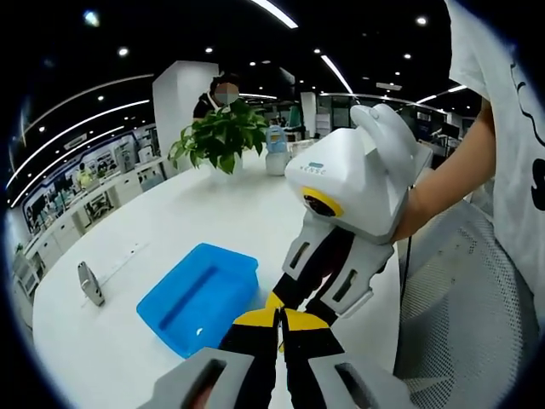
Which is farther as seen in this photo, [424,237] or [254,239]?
[254,239]

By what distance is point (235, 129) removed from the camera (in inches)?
21.38

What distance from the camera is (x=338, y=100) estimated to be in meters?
4.758

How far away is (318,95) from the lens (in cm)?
489.1

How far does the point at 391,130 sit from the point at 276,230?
346 mm

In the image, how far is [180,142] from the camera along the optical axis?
0.562 metres

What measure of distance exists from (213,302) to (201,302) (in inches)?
0.85

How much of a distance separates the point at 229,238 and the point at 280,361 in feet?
0.933

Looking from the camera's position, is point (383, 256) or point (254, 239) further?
point (254, 239)

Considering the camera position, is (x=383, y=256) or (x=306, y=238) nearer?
(x=383, y=256)

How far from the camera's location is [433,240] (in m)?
0.222

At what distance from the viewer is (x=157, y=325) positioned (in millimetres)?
187

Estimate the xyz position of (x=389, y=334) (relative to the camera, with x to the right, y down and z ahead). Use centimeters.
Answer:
(14.4, 15.3, 17.2)

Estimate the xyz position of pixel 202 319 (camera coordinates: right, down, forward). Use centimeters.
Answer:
(-11.7, 14.7, 21.5)

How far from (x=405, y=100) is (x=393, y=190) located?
20.940ft

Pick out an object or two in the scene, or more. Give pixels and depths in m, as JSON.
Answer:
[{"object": "potted plant", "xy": [222, 137], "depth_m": 0.495}, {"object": "blue container", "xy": [200, 294], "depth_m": 0.256}]

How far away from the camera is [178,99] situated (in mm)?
1988

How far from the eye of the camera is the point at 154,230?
0.444m
